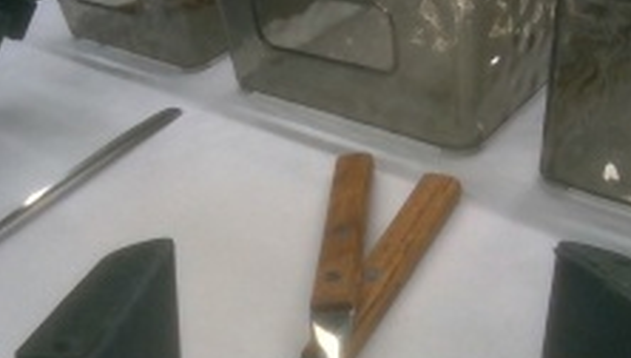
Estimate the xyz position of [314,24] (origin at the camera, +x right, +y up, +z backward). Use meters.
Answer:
(-0.001, 0.069, -0.285)

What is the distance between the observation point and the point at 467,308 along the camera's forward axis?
19.9cm

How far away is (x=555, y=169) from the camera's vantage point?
23.8 centimetres

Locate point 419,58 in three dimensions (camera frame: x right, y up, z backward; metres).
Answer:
(0.042, 0.048, -0.255)

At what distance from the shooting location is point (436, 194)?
233 millimetres

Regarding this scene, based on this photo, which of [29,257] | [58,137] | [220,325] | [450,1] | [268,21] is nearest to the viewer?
[220,325]

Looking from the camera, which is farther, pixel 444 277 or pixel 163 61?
pixel 163 61

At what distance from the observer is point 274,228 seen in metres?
0.25

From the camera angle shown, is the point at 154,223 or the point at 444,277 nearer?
the point at 444,277

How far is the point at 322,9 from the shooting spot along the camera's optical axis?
27.7 centimetres

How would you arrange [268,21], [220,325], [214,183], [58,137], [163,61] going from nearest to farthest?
[220,325] → [214,183] → [268,21] → [58,137] → [163,61]

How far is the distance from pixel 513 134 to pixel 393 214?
7.4 cm

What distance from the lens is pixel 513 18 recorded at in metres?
0.26

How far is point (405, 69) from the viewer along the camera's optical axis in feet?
0.86

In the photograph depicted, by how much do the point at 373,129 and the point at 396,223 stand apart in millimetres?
83

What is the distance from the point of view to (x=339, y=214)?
8.72 inches

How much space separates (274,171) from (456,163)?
0.08m

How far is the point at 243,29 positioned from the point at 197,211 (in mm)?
108

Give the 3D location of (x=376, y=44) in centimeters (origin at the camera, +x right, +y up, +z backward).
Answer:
(2.5, 5.6, -26.6)

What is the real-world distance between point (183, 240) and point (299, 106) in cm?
10.9

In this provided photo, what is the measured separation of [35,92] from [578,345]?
38.1 centimetres

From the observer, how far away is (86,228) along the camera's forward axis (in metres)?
0.27

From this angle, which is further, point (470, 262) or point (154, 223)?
point (154, 223)
